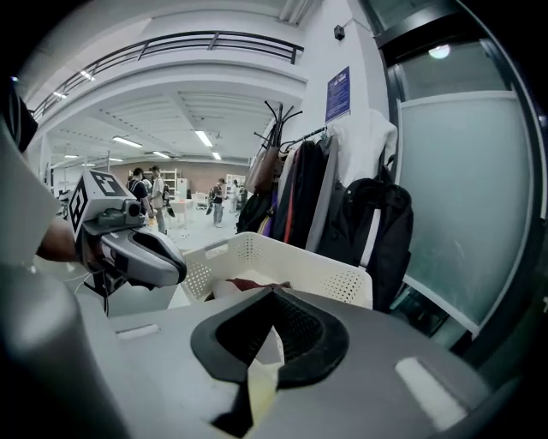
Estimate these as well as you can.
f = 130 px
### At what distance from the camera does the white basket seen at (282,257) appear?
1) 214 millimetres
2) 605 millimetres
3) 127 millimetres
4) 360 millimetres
4

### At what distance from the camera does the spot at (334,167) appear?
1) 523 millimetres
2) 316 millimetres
1

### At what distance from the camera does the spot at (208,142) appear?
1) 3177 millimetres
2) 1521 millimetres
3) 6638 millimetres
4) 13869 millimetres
1

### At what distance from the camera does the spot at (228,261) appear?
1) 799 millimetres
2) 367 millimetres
2

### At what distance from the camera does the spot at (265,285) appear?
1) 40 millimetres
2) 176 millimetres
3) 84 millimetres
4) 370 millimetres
4

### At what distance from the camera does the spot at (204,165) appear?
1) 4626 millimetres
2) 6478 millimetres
1

